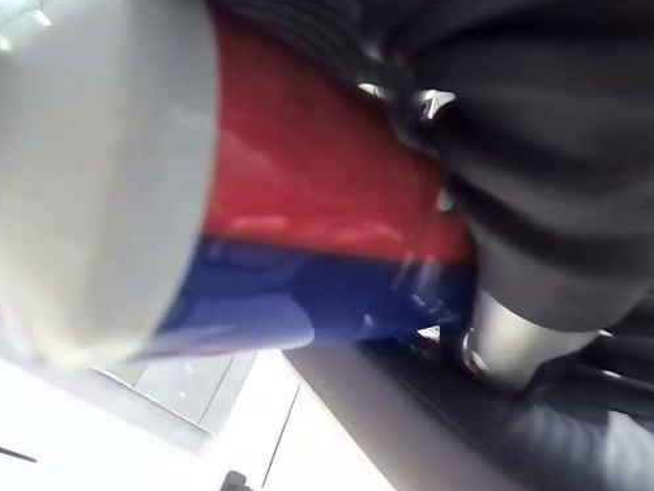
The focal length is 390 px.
What's the depth to the spot at column 474, row 163?
A) 3.9 inches
B) 1.5 inches
C) 2.4 inches
D) 6.2 inches
C) 2.4 inches

How far is the spot at column 26, row 282 away from the spot at column 474, row 163?
A) 1.5 inches
B) 0.9 inches
C) 2.6 inches
D) 4.4 inches
C) 2.6 inches

Find the distance between the spot at column 512, row 385 and the spot at column 457, row 402.
0.6 inches

If I drew a straight line from the spot at column 286, row 129 to the spot at column 407, row 124, how long would it be?
A) 0.9 inches
B) 1.8 inches
C) 0.4 inches
A) 0.9 inches

How much distance separates the camera from the spot at column 457, row 402?
A) 2.8 inches
B) 1.9 inches
A) 2.8 inches

